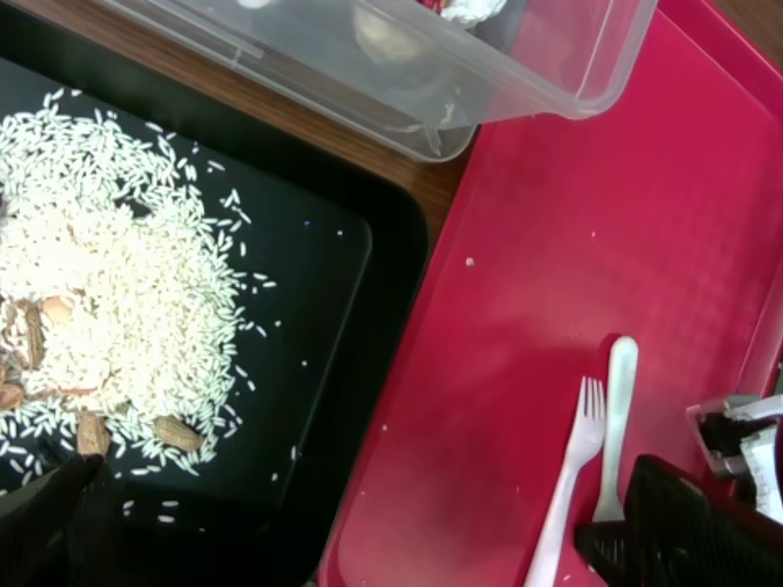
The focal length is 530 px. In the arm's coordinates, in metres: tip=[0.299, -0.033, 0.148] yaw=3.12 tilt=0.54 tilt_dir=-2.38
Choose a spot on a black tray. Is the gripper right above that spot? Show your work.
Black tray: pixel (248, 532)
Spot straight below the gripper: (238, 340)
Error right in the picture ~ 0.004 m
Error up in the picture ~ -0.093 m
Picture right, in the arm's axes = (cos(yaw), sin(yaw)) = (cos(3.12), sin(3.12)) = (-1.000, 0.022)
Picture up, in the arm's axes = (-sin(yaw), cos(yaw)) = (-0.022, -1.000)
Move = error right * picture right + error up * picture up = 0.004 * (-1.000, 0.022) + (-0.093) * (-0.022, -1.000) = (-0.002, 0.093) m
Target = tip + move = (0.299, -0.033) + (-0.002, 0.093) = (0.297, 0.060) m
Length of the move = sqrt((-0.002)**2 + 0.093**2) = 0.093 m
Lined up (within 0.02 m)? 0.093 >= 0.02, so no
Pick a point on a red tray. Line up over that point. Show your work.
Red tray: pixel (640, 217)
Spot straight below the gripper: (238, 340)
Error right in the picture ~ 0.248 m
Error up in the picture ~ 0.063 m
Picture right, in the arm's axes = (cos(yaw), sin(yaw)) = (cos(3.12), sin(3.12)) = (-1.000, 0.022)
Picture up, in the arm's axes = (-sin(yaw), cos(yaw)) = (-0.022, -1.000)
Move = error right * picture right + error up * picture up = 0.248 * (-1.000, 0.022) + 0.063 * (-0.022, -1.000) = (-0.249, -0.058) m
Target = tip + move = (0.299, -0.033) + (-0.249, -0.058) = (0.050, -0.091) m
Length of the move = sqrt((-0.249)**2 + (-0.058)**2) = 0.256 m
Lined up already (within 0.02 m)? 0.256 >= 0.02, so no
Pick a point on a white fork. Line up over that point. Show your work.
White fork: pixel (589, 423)
Spot straight below the gripper: (238, 340)
Error right in the picture ~ 0.212 m
Error up in the picture ~ -0.064 m
Picture right, in the arm's axes = (cos(yaw), sin(yaw)) = (cos(3.12), sin(3.12)) = (-1.000, 0.022)
Picture up, in the arm's axes = (-sin(yaw), cos(yaw)) = (-0.022, -1.000)
Move = error right * picture right + error up * picture up = 0.212 * (-1.000, 0.022) + (-0.064) * (-0.022, -1.000) = (-0.211, 0.069) m
Target = tip + move = (0.299, -0.033) + (-0.211, 0.069) = (0.088, 0.036) m
Length of the move = sqrt((-0.211)**2 + 0.069**2) = 0.222 m
Lined up already (within 0.02 m)? 0.222 >= 0.02, so no
